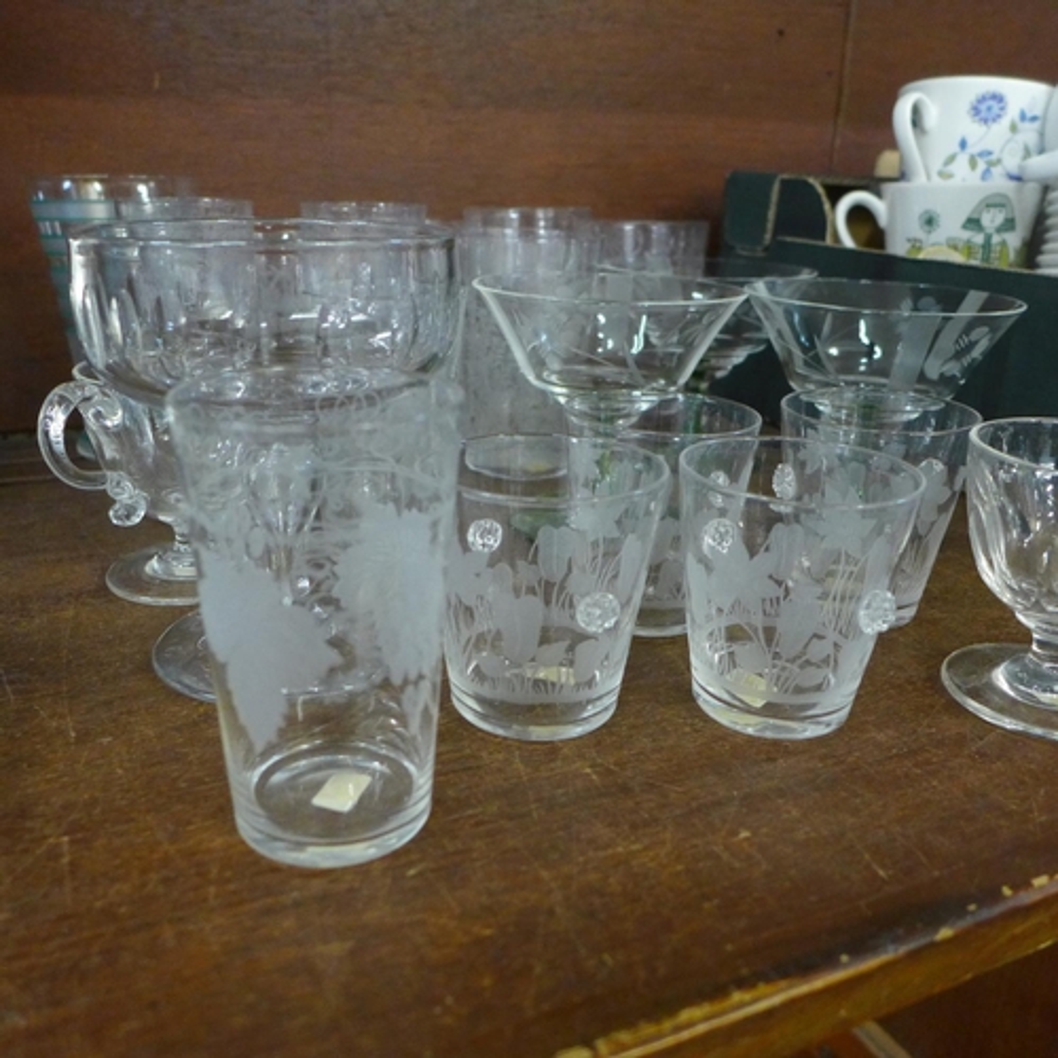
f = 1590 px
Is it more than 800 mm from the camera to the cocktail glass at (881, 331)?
No

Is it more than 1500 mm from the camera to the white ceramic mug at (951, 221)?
No

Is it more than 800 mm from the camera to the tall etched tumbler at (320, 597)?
No

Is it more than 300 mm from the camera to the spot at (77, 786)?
Yes

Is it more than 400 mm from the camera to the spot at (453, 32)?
Yes

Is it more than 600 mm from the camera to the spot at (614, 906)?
No

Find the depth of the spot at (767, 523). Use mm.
About 485 mm

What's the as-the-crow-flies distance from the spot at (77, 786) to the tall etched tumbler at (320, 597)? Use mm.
About 95 mm

